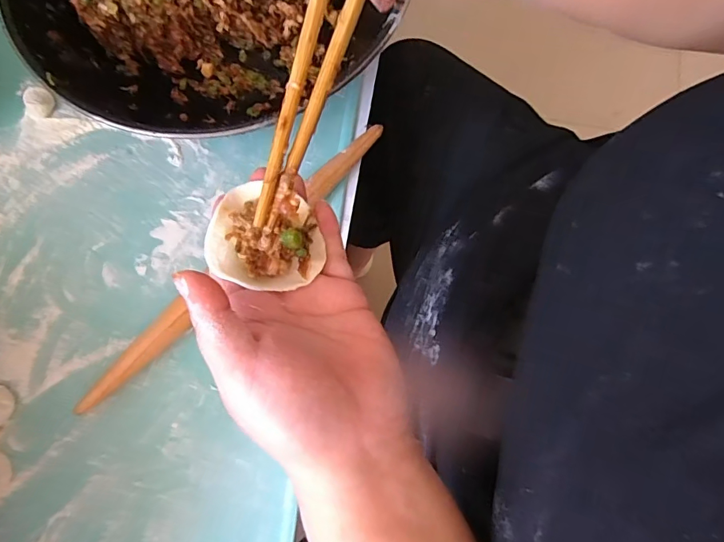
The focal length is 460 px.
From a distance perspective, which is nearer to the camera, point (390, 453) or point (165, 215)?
point (390, 453)

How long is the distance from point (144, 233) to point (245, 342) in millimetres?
251

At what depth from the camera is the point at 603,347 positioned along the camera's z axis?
0.18 metres

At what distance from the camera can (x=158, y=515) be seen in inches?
13.34

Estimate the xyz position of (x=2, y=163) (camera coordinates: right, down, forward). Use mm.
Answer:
(-319, -95, 386)

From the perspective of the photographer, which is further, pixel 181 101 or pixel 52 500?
pixel 181 101

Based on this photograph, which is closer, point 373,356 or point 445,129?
point 373,356

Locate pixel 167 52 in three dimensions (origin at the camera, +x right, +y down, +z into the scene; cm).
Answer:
(-17.5, -19.6, 39.7)

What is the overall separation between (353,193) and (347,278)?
0.17 m

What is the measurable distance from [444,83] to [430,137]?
0.07 meters

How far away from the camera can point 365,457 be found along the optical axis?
0.18m

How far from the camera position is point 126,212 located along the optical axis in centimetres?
38.3

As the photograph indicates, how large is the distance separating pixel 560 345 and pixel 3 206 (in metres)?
0.44

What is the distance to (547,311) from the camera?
213 millimetres

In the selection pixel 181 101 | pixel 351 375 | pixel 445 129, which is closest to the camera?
pixel 351 375

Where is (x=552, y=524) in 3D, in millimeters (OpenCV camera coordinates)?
(68, 91, 169)

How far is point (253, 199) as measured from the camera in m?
0.23

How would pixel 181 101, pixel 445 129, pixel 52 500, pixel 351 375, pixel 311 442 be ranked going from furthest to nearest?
1. pixel 445 129
2. pixel 181 101
3. pixel 52 500
4. pixel 351 375
5. pixel 311 442

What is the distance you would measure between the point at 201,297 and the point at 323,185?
21.1 cm

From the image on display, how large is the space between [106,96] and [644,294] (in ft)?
1.27

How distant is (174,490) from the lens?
0.34 m

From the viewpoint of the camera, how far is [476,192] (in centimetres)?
41.7

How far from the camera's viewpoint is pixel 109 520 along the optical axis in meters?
0.34
